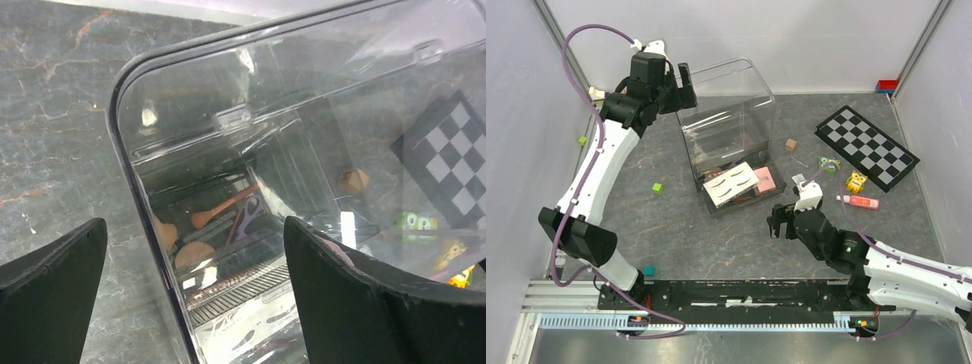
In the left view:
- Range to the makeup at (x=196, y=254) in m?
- About 0.432 m from the camera.
